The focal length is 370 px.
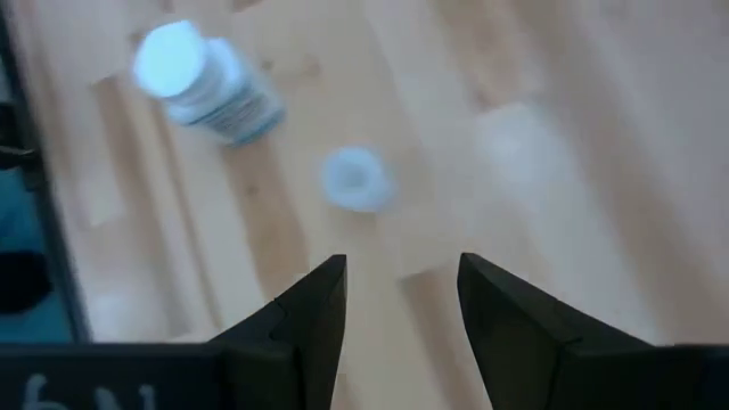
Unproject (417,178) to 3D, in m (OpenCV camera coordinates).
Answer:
(0.032, -0.020, 0.244)

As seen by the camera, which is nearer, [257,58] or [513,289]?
[513,289]

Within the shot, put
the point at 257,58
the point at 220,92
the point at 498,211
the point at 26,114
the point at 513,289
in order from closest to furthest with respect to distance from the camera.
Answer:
the point at 513,289 → the point at 220,92 → the point at 498,211 → the point at 257,58 → the point at 26,114

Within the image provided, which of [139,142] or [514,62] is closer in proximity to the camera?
[514,62]

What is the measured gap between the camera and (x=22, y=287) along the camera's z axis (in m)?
0.291

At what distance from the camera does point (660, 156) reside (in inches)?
8.67

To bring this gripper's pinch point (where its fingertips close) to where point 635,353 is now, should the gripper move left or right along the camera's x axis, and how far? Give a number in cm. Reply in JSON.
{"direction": "right", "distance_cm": 2.1}

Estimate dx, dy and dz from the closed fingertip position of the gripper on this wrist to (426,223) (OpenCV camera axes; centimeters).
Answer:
(2.7, -0.8, 13.2)

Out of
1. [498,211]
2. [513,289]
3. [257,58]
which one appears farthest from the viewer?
[257,58]

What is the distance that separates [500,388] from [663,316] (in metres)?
0.197

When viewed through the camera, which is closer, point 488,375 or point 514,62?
point 488,375

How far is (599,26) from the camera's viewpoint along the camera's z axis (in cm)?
23.2

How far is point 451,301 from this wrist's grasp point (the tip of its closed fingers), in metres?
0.138

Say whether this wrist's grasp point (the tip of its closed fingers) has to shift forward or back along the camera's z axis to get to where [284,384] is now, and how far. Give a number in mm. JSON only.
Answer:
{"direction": "back", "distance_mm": 55}

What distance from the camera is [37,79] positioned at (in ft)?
1.001

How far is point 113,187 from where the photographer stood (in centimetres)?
28.4

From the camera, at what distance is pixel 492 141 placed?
0.238 meters

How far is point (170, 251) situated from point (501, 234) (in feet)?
0.763

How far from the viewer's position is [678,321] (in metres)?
0.212

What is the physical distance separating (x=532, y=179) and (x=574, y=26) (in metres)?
0.102

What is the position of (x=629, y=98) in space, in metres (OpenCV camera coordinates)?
(0.160, -0.067, 0.226)

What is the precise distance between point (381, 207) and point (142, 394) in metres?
0.208

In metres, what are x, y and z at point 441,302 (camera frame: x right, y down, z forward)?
(0.046, 0.060, 0.235)

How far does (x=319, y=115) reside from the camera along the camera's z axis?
260 mm

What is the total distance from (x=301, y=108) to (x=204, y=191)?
9.3cm

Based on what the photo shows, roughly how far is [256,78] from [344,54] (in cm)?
6.5

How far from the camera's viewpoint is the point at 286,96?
265 millimetres
